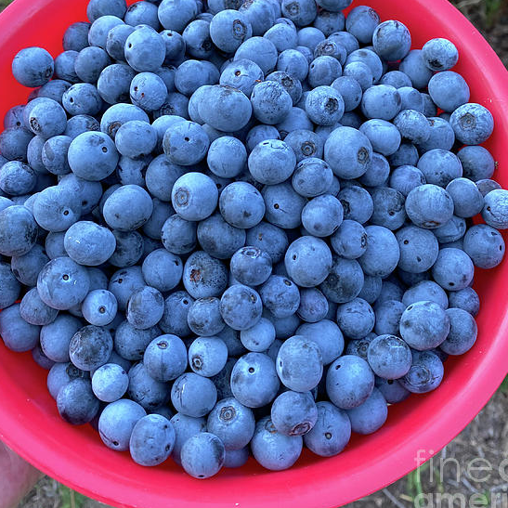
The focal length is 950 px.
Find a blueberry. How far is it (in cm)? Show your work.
Pixel: (119, 423)
Opposite edges: (108, 446), (130, 399)
Size in the image = sqrt((130 - 108)^2 + (446 - 399)^2) = 52 px
Real size ≈ 1.5 cm
Depth = focal length * real size / size in the image = 950 * 1.5 / 52 = 27.4 cm
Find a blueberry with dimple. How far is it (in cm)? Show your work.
Pixel: (254, 380)
Opposite edges: (252, 352), (256, 407)
Size in the image = sqrt((256 - 252)^2 + (407 - 352)^2) = 55 px
Real size ≈ 1.6 cm
Depth = focal length * real size / size in the image = 950 * 1.6 / 55 = 27.6 cm
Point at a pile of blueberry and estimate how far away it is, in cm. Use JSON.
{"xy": [238, 220], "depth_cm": 28.6}
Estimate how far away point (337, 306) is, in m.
0.297
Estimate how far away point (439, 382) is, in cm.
29.2
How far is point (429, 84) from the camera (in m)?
0.338
